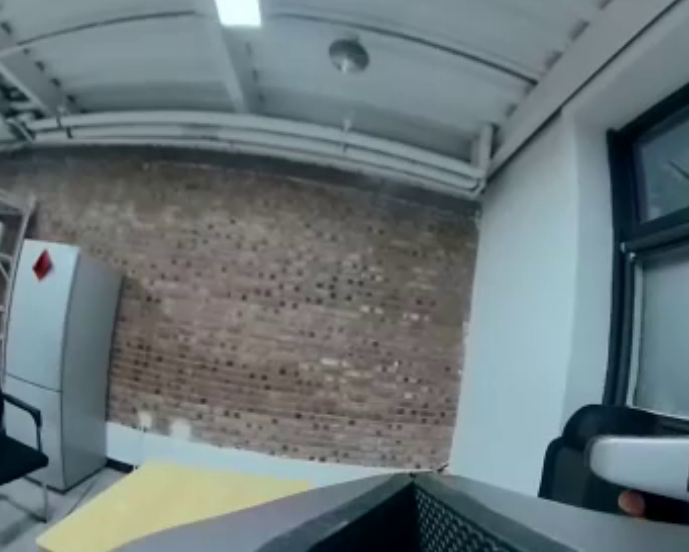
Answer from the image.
Estimate how far from the lens the spot at column 261, row 375 is.
6.7 feet.

What's the depth to the yellow table @ column 160, row 500?
2.1 feet.

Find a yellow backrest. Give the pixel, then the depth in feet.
No yellow backrest in this image.

distance camera the spot at column 306, row 108
7.3 feet.

